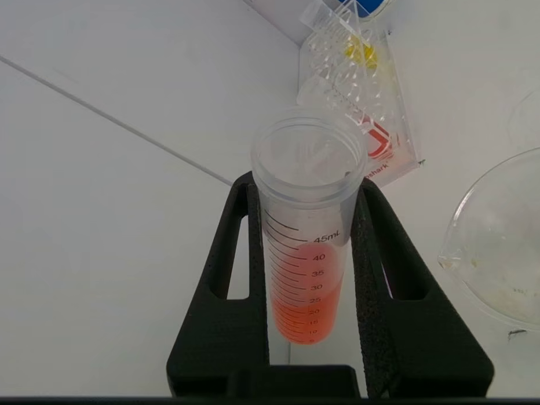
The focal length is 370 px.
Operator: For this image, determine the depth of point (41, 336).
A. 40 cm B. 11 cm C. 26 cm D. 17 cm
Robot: C
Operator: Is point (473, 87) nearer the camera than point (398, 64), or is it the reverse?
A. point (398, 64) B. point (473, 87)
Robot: B
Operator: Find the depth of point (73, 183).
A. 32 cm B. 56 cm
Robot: A
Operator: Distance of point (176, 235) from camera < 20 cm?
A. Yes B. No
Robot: B
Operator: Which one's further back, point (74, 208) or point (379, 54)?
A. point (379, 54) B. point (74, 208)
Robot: A
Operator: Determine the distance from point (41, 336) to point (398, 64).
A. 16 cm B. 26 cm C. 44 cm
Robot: C
